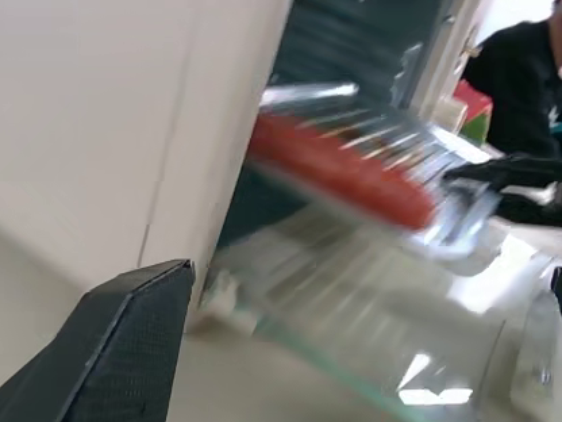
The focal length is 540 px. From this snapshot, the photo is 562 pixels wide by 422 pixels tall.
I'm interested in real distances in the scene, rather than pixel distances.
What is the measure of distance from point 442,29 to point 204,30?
0.310 meters

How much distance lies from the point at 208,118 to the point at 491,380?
203 mm

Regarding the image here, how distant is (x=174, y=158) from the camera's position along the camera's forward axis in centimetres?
19.4

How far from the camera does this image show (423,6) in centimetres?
42.2

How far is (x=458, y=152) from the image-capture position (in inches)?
12.62

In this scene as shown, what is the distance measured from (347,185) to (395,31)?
0.271 meters

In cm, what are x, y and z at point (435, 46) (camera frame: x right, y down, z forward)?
(12.6, -13.4, 43.2)

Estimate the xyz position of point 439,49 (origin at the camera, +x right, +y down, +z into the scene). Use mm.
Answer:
(129, -131, 430)

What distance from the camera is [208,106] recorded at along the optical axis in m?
0.180

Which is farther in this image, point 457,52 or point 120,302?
point 457,52

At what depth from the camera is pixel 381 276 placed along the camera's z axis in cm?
33.5

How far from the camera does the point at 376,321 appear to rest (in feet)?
0.960

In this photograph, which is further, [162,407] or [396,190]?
[396,190]

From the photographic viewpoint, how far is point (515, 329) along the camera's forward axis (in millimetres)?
322

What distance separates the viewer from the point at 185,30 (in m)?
0.177

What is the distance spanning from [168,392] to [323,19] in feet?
1.282

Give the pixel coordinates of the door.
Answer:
[446,367]

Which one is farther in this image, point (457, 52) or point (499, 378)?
point (457, 52)
